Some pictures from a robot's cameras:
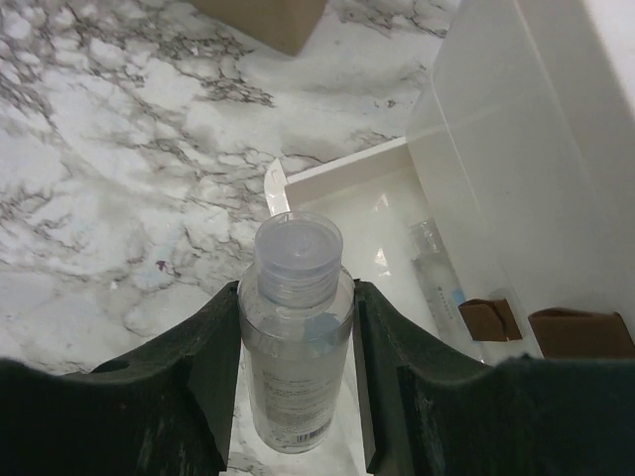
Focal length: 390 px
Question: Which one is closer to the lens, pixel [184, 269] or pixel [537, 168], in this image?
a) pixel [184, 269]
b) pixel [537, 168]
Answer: b

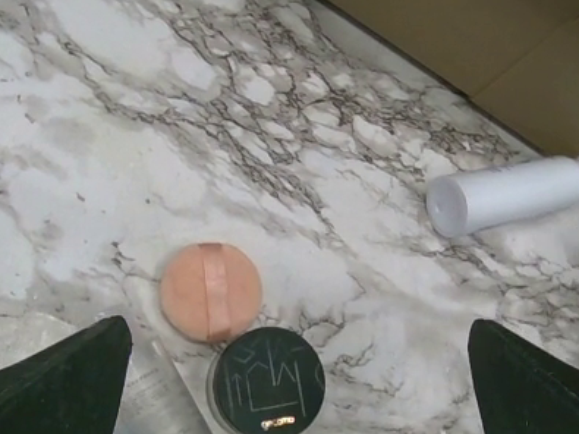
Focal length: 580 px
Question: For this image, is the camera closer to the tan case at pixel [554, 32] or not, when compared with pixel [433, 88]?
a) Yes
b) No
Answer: a

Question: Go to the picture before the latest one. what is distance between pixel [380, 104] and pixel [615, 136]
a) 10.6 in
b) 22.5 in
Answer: a

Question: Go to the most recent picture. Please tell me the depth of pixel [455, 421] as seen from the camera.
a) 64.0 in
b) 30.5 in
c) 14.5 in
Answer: c

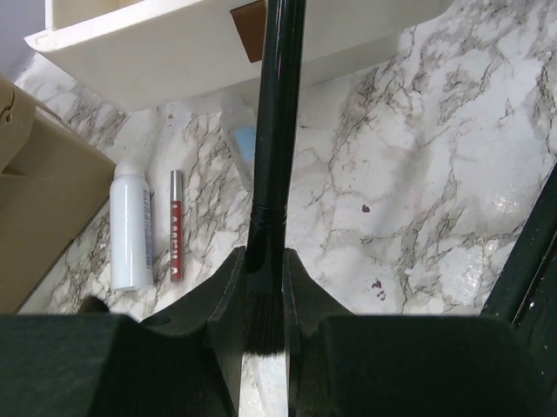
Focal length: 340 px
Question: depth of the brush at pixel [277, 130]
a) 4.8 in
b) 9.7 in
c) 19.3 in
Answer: a

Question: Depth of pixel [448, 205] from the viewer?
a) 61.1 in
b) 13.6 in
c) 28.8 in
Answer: b

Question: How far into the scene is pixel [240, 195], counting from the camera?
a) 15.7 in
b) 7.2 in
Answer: a

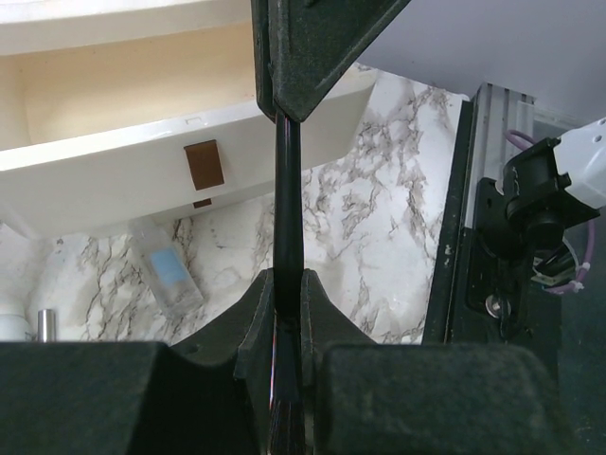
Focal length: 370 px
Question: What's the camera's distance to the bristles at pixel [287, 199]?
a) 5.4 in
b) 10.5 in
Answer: a

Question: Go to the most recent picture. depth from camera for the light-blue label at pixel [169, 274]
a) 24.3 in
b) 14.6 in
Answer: b

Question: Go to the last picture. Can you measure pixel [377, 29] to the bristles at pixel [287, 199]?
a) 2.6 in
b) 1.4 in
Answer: a

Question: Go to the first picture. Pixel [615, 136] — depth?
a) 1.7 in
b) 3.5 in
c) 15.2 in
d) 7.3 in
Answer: b

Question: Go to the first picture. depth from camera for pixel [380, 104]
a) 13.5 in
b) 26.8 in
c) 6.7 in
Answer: a

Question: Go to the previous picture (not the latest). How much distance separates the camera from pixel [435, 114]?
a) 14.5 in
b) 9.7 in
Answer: a

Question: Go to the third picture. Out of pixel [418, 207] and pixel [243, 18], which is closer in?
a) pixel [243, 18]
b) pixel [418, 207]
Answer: a

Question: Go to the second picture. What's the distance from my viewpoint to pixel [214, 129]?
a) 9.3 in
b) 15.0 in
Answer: b

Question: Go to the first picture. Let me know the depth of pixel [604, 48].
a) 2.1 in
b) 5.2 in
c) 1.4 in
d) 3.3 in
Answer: d

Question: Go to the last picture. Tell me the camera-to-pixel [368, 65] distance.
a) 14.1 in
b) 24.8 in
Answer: b

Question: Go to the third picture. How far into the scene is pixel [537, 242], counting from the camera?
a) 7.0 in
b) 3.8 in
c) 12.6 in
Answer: c

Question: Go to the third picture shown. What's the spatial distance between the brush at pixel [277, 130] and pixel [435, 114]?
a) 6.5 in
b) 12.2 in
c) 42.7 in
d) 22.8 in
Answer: b

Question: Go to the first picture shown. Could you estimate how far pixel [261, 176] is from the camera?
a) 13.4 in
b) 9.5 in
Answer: a

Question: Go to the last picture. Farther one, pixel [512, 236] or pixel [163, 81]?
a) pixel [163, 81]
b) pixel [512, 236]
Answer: b

